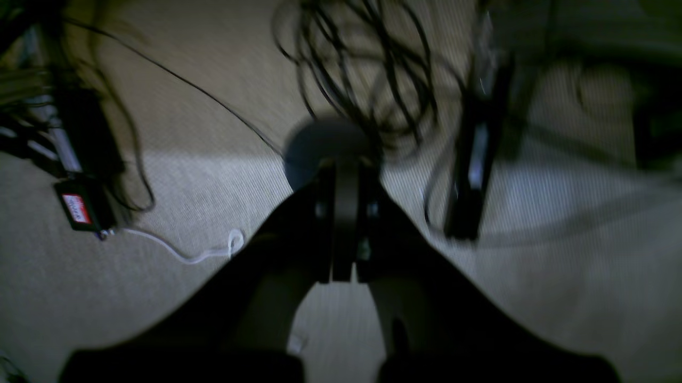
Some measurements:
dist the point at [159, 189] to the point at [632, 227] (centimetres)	46
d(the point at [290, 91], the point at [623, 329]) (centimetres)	38
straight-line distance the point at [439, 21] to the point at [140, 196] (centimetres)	36
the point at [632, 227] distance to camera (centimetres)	23
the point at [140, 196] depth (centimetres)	34
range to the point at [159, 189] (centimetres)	33
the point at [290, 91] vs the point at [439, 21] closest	point at [439, 21]
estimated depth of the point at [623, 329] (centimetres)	26
